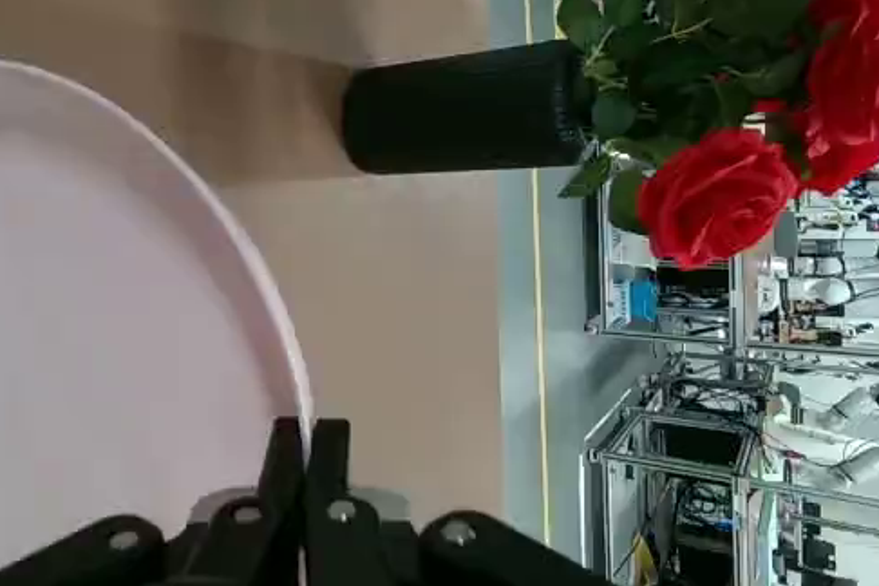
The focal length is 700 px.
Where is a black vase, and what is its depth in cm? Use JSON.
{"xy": [507, 107], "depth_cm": 50.9}
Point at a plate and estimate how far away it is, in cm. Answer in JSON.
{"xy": [37, 342], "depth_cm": 18.2}
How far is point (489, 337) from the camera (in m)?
0.833
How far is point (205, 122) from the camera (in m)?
0.467
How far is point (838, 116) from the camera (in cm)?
40.5
